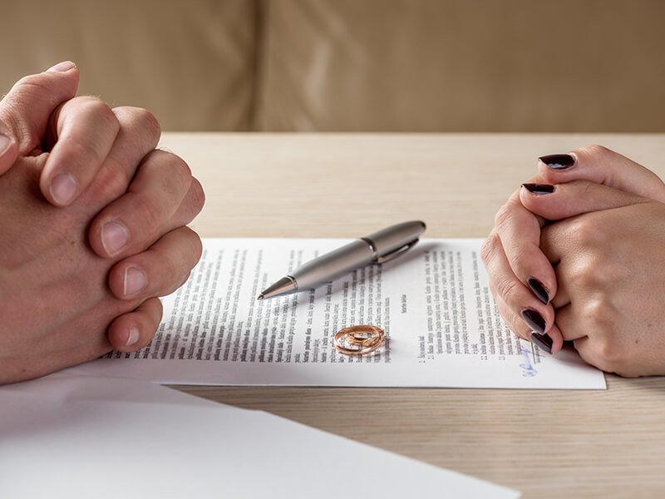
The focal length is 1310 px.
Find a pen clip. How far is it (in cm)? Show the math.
Pixel: (395, 253)
Endpoints: (375, 262), (418, 239)
Size in the image = √((418 − 375)² + (262 − 239)²) = 49 px
Physical size ≈ 3.0 cm
Distance from the camera = focal length × physical size ÷ size in the image = 1310 × 3.0 ÷ 49 = 80.2 cm
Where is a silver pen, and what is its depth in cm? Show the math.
Pixel: (348, 259)
Endpoints: (257, 297), (425, 227)
Size in the image = √((425 − 257)² + (297 − 227)²) = 182 px
Physical size ≈ 10.9 cm
Distance from the camera = focal length × physical size ÷ size in the image = 1310 × 10.9 ÷ 182 = 78.5 cm
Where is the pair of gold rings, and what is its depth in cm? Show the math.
Pixel: (359, 339)
Endpoints: (334, 343), (385, 335)
Size in the image = √((385 − 334)² + (343 − 335)²) = 52 px
Physical size ≈ 2.7 cm
Distance from the camera = focal length × physical size ÷ size in the image = 1310 × 2.7 ÷ 52 = 68.0 cm
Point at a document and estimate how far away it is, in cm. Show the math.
Pixel: (309, 322)
Endpoints: (76, 368), (600, 372)
Size in the image = √((600 − 76)² + (372 − 368)²) = 524 px
Physical size ≈ 28.5 cm
Distance from the camera = focal length × physical size ÷ size in the image = 1310 × 28.5 ÷ 524 = 71.2 cm
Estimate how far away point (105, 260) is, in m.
0.673
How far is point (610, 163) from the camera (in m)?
0.724
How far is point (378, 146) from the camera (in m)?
1.016
